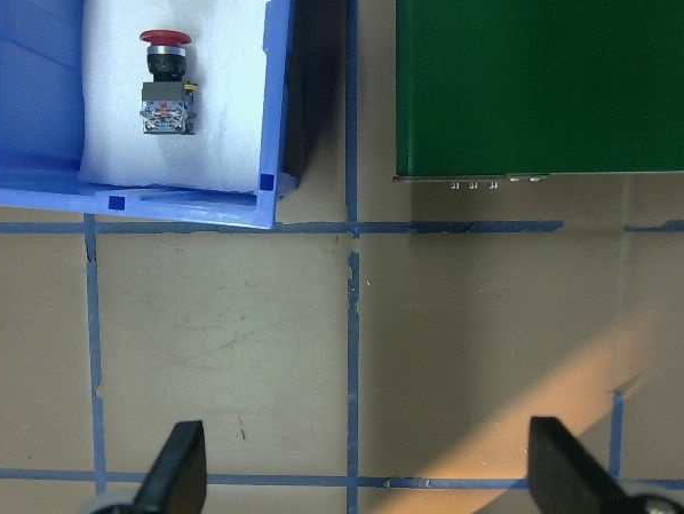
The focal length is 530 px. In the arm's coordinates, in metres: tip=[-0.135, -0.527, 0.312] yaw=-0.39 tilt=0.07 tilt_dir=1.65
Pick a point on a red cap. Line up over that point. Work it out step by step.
Red cap: at (159, 38)
Spot straight below the gripper: (348, 286)
Error right in the image: about -0.142 m
Error up in the image: about 0.202 m
Image right, in the arm's axes = (cos(yaw), sin(yaw)) = (cos(-0.39), sin(-0.39)) = (0.925, -0.380)
Image up, in the arm's axes = (-sin(yaw), cos(yaw)) = (0.380, 0.925)
Move = error right * image right + error up * image up = -0.142 * (0.925, -0.380) + 0.202 * (0.380, 0.925) = (-0.055, 0.241) m
Target = tip + move = (-0.135, -0.527) + (-0.055, 0.241) = (-0.190, -0.286) m
Length of the move = sqrt((-0.055)^2 + 0.241^2) = 0.247 m
Lined up before moving (within 0.02 m)? 0.247 >= 0.02, so no
